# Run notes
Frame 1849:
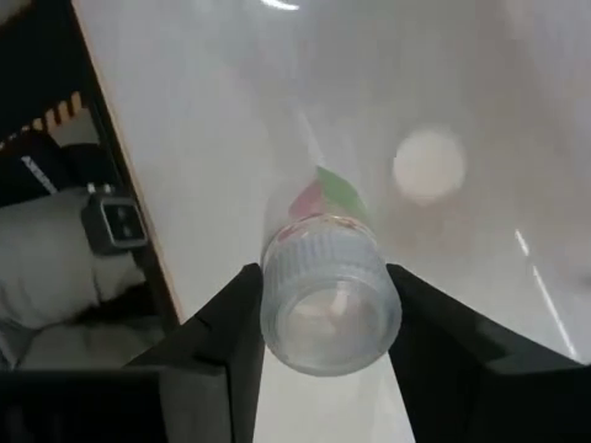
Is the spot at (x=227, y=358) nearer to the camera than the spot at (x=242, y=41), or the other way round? the spot at (x=227, y=358)
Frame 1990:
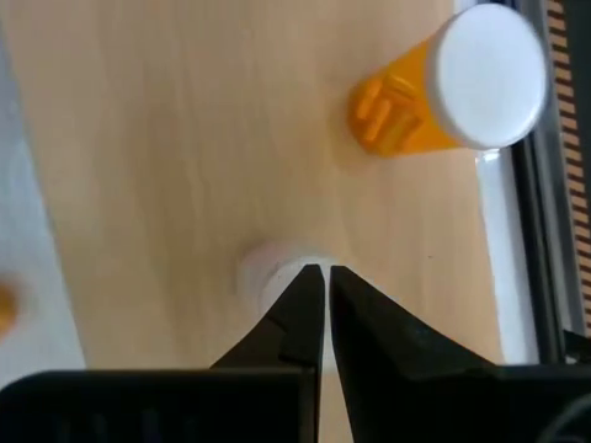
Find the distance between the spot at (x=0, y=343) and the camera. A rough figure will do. ~27cm
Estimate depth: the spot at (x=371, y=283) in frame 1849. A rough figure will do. ~8cm
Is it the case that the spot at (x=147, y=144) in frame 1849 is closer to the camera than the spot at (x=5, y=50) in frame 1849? yes
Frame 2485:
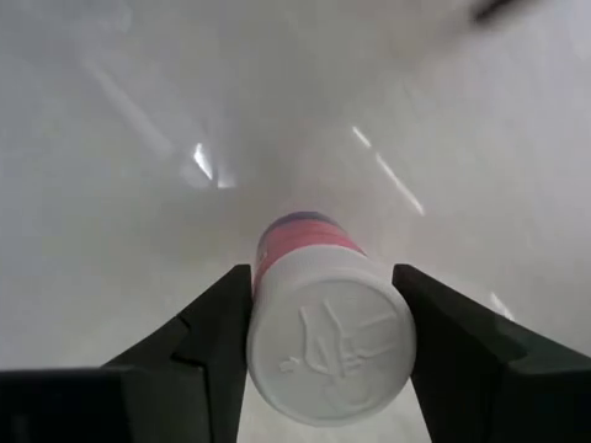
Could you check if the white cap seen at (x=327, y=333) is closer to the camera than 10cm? yes
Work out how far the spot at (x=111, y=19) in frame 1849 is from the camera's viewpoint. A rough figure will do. ~40cm
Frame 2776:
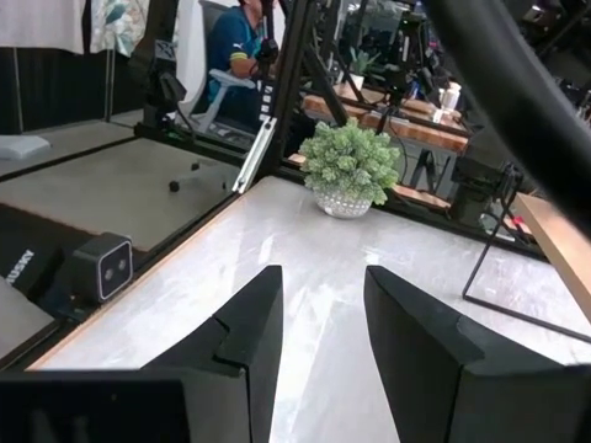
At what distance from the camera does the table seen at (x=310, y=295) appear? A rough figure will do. ~44cm
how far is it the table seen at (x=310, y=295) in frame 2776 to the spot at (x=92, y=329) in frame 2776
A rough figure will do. ~21cm
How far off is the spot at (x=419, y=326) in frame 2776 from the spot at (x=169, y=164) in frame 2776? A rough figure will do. ~328cm
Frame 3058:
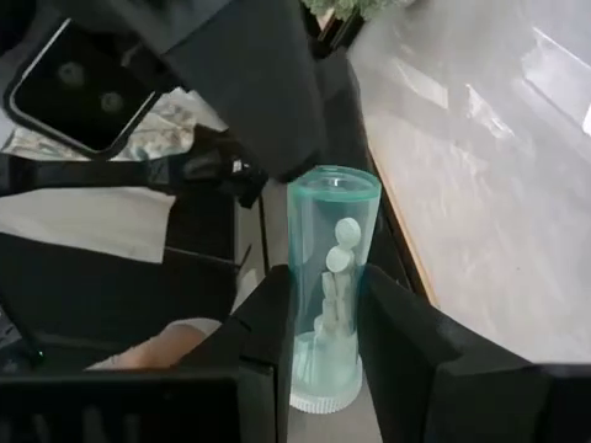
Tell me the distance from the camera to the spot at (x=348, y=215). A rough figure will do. ~9cm
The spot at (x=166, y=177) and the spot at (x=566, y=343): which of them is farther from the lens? the spot at (x=166, y=177)
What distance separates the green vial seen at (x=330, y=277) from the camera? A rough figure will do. ~10cm
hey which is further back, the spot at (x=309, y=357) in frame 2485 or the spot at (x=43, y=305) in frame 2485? the spot at (x=43, y=305) in frame 2485
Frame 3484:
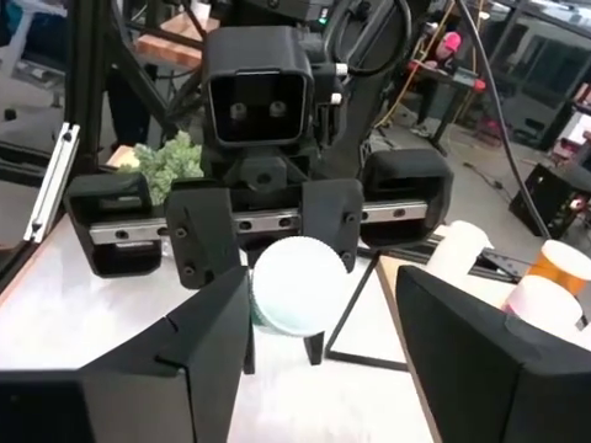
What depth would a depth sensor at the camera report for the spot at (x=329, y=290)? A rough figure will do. ~11cm
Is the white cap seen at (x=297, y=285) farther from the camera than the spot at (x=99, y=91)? no
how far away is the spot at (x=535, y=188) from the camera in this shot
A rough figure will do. ~326cm
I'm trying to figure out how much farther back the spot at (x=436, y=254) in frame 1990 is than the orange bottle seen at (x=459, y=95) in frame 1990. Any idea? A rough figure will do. ~8cm
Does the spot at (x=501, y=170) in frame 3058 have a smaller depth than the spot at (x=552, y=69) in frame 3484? yes
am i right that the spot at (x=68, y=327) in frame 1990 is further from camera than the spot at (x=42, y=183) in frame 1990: yes
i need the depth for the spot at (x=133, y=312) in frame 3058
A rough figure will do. ~270cm
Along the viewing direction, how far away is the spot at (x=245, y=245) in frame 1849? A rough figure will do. ~36cm
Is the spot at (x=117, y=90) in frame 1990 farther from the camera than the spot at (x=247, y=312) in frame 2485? yes
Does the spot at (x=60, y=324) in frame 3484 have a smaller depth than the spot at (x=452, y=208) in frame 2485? no
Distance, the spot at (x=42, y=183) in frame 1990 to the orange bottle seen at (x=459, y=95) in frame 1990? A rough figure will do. ~15cm
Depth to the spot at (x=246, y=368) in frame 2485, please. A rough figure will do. ~9cm
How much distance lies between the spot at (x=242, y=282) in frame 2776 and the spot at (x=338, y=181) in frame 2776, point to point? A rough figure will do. ~22cm
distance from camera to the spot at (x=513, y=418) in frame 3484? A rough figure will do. ~6cm
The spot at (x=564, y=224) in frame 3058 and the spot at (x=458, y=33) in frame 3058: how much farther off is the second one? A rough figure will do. ~13cm
